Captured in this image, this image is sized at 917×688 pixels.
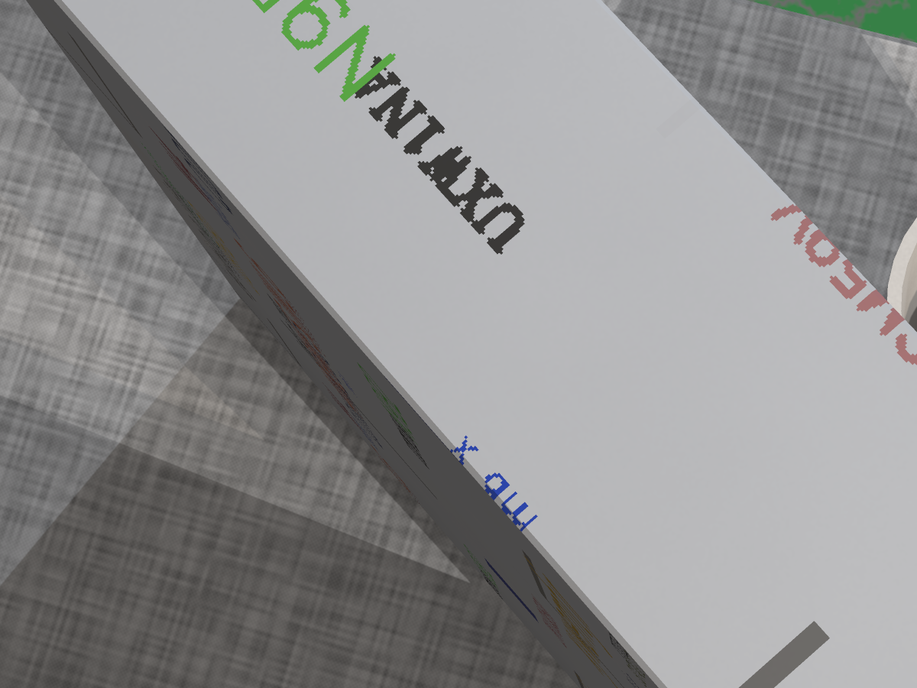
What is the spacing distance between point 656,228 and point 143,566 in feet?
1.021

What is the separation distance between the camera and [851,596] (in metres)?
0.316

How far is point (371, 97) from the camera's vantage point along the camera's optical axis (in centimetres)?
33.7

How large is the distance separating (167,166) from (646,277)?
0.123 meters

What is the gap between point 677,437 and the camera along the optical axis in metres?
0.323

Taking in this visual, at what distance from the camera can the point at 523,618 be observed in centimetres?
57.2

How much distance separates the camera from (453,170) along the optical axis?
0.333 meters

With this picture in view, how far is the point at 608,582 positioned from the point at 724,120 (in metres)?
0.323

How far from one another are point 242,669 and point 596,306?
299 millimetres

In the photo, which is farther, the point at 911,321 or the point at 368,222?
the point at 911,321

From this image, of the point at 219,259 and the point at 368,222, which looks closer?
the point at 368,222

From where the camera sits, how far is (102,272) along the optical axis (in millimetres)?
631

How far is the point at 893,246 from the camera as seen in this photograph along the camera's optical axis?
0.615m

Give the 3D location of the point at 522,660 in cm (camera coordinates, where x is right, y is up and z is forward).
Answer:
(1.6, -7.7, 60.0)

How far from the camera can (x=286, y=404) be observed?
619 millimetres

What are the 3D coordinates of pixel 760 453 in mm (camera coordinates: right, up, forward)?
(39, -14, 321)

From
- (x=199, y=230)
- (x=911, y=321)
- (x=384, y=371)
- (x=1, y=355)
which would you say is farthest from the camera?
(x=1, y=355)

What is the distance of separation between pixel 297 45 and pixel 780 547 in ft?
0.313

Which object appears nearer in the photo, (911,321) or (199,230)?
(199,230)

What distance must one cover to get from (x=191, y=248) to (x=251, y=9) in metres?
0.293

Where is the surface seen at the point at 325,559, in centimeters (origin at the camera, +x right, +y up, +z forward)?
(-3.3, -5.3, 61.0)

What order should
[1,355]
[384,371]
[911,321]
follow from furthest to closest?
[1,355] > [911,321] > [384,371]

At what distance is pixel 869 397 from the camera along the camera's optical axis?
1.056 feet
